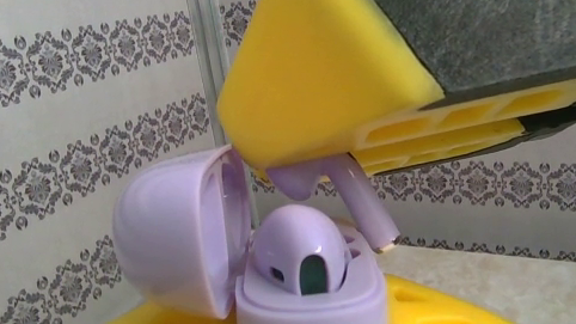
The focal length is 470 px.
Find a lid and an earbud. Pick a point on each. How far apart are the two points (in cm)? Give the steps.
Lid: at (183, 213), depth ≈ 5.9 cm
Earbud: at (300, 249), depth ≈ 5.9 cm
Difference across the image ≈ 1.5 cm
Depth difference = 5.9 − 5.9 = 0.0 cm
Distance = √(difference across the image² + depth difference²) = √(1.5² + 0.0²) = 1.5 cm
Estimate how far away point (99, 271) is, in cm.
60.4
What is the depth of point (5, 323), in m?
0.49
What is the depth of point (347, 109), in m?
0.07
